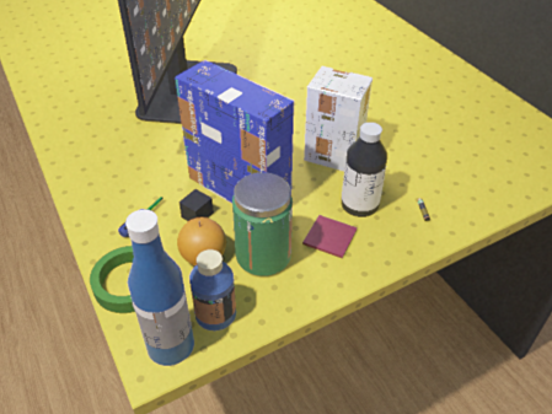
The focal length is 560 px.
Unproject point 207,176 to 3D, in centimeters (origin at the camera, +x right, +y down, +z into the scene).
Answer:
(-11.1, -5.0, 90.8)

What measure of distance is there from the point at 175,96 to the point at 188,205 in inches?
13.37

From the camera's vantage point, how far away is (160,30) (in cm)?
89.7

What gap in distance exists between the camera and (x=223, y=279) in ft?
2.254

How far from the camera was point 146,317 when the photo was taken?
0.631m

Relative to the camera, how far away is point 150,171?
0.962m

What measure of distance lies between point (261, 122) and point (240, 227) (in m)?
0.143

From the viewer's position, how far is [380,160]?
31.99 inches

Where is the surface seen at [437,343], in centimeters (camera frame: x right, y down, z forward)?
(42.1, 35.7, 145.8)

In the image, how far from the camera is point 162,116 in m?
1.058

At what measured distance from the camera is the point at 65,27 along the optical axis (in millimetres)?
1322

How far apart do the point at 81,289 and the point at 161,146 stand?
2.436 feet

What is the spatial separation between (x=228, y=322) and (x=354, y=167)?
0.946 feet

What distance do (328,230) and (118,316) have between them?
1.075 feet

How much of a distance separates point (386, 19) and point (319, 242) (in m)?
0.774

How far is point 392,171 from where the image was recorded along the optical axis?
0.965 metres

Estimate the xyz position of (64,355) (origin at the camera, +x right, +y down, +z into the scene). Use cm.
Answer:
(-53.2, 37.5, 143.4)

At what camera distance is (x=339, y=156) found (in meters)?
0.945
